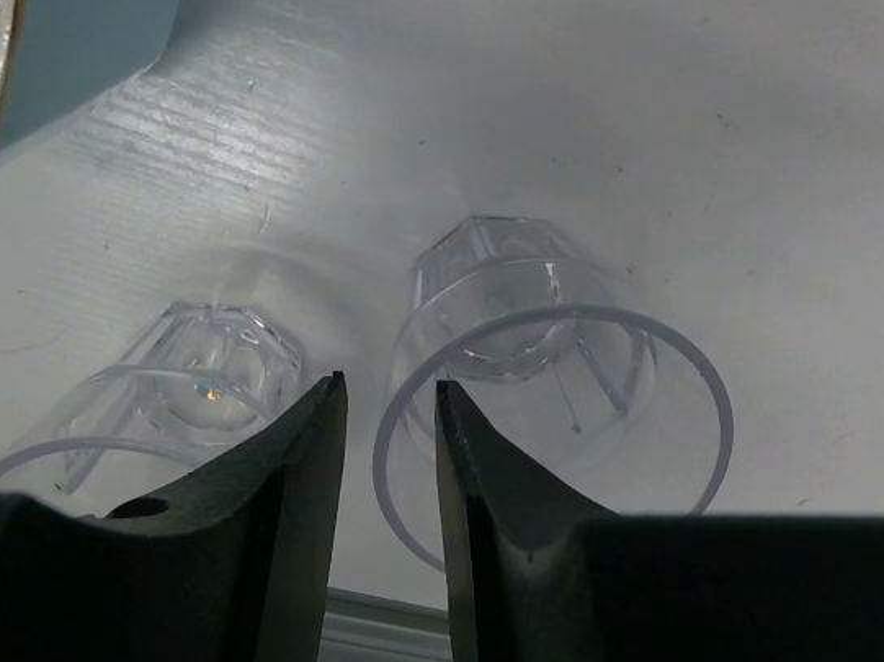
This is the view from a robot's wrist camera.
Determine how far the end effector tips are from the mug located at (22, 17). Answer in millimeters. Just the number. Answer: 99
